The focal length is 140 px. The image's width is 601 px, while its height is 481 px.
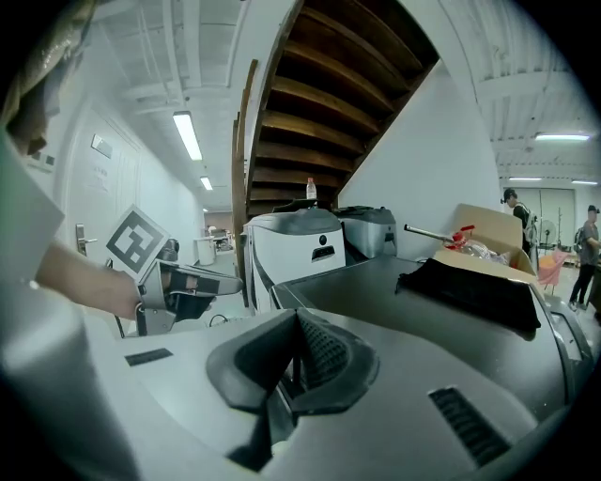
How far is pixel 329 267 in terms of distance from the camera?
2.462ft

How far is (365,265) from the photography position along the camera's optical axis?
49.7cm

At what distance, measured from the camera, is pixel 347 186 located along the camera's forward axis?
1.71 m

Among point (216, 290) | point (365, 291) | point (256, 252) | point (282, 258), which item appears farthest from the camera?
point (256, 252)

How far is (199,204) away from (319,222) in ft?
13.27

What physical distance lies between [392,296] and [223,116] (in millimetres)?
2484

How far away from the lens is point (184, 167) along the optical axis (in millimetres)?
2470

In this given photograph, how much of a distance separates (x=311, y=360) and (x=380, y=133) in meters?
1.78

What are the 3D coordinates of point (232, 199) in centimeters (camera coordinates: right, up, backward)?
(-75.3, 43.5, -145.8)

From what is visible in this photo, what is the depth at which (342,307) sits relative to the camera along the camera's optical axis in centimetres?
26.2

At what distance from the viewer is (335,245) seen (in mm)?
773

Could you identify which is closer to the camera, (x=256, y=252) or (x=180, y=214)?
(x=256, y=252)

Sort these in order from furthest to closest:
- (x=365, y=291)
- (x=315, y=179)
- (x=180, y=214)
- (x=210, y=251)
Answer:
(x=210, y=251), (x=180, y=214), (x=315, y=179), (x=365, y=291)

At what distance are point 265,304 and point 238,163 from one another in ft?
4.84

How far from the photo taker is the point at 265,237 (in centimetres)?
69.1

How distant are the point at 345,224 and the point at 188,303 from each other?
1174 mm

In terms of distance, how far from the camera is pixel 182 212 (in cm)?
260.4

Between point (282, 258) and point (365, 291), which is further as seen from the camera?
point (282, 258)

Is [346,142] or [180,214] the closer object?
[346,142]

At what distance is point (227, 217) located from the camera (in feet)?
12.65

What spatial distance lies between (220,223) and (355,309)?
434.0cm

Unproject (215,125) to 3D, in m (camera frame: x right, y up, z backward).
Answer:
(-1.245, 1.665, -1.566)

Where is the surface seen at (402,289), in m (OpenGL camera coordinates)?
(0.249, -0.125, -0.293)
